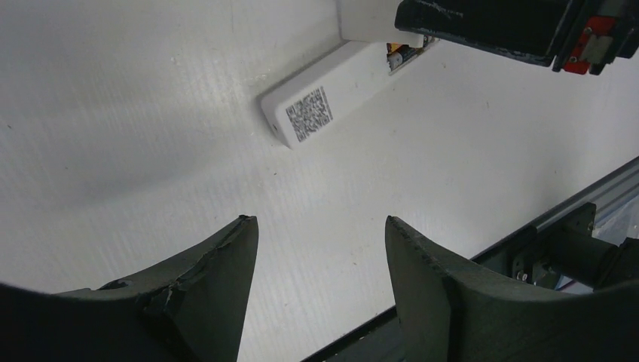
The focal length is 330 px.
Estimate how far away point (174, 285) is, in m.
0.073
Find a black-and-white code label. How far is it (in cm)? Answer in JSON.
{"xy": [309, 115], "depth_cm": 21.1}
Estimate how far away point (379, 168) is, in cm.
27.1
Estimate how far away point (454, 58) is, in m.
0.280
